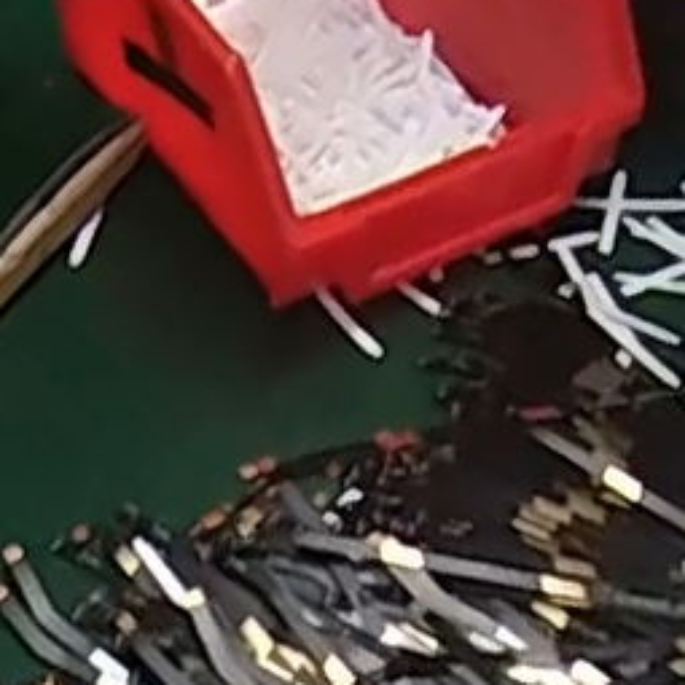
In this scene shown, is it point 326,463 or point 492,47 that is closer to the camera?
point 326,463

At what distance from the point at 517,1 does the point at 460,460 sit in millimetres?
130

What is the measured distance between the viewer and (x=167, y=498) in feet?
1.104

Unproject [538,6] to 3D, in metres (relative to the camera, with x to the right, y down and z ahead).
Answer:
(0.050, -0.086, 0.392)

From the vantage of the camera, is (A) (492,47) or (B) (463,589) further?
(A) (492,47)

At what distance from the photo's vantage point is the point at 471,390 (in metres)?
0.359

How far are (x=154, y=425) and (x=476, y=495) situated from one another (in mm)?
77

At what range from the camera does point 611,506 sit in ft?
1.101

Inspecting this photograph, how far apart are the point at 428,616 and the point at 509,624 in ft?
0.054

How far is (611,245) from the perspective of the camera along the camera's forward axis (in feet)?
1.297

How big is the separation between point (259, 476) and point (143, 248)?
8.3 centimetres

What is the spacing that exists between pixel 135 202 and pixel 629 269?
129 mm

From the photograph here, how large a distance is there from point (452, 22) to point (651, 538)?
165 mm

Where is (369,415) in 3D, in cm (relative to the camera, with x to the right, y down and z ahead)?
(0.6, 1.7, 35.4)

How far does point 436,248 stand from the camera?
363mm

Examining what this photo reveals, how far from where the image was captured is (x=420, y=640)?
0.309m

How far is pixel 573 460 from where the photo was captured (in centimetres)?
34.5

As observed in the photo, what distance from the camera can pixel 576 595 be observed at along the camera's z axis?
31.7 cm

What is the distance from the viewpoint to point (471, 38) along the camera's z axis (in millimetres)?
420

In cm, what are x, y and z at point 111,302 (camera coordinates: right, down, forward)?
(-5.8, -1.0, 38.1)
